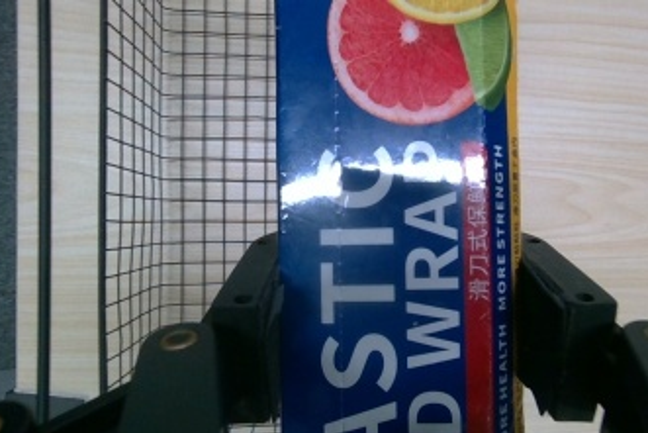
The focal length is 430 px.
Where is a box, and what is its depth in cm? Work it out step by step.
Pixel: (398, 144)
Opposite edges: (280, 235), (517, 233)
Size in the image = √((517 − 280)² + (235 − 233)²) = 237 px
True size ≈ 4.2 cm
Depth = focal length × true size / size in the image = 430 × 4.2 / 237 = 7.6 cm
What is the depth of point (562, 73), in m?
0.29
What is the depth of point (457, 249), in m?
0.07
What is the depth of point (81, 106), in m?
0.26
